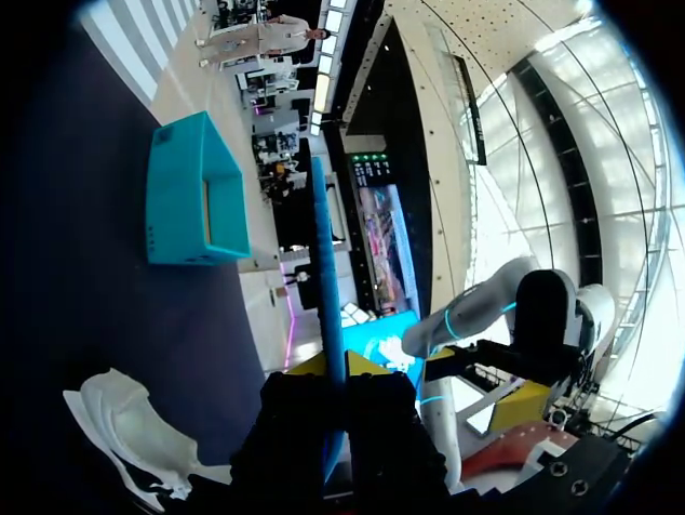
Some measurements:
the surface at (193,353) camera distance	0.4 meters
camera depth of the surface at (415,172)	6.0 meters
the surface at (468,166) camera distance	4.8 meters
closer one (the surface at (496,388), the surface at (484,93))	The surface at (496,388)
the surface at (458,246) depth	5.6 meters
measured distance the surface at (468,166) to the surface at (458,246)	2.2 meters
